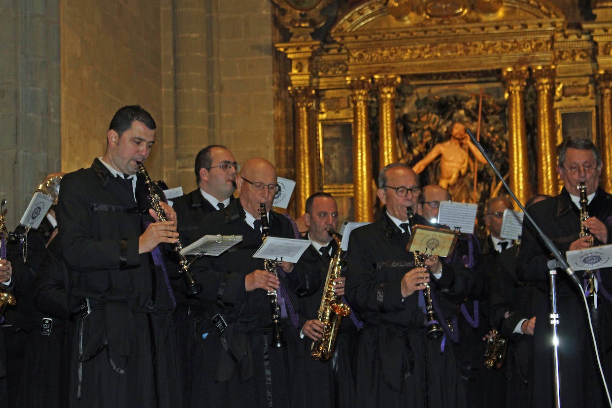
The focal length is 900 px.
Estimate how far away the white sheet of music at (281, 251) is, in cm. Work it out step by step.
Edges: (253, 256), (310, 242)
Actual size ≈ 36.0 cm
Size in the image = √((310 − 253)² + (256 − 242)²) = 59 px
Depth = focal length × actual size ÷ size in the image = 900 × 36.0 ÷ 59 = 549.2 cm
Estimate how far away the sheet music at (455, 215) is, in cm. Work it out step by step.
Edges: (438, 214), (475, 219)
Actual size ≈ 29.9 cm
Size in the image = √((475 − 438)² + (219 − 214)²) = 37 px
Depth = focal length × actual size ÷ size in the image = 900 × 29.9 ÷ 37 = 727.3 cm
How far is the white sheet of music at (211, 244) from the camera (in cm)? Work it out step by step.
Edges: (180, 253), (242, 237)
Actual size ≈ 37.6 cm
Size in the image = √((242 − 180)² + (253 − 237)²) = 64 px
Depth = focal length × actual size ÷ size in the image = 900 × 37.6 ÷ 64 = 528.8 cm
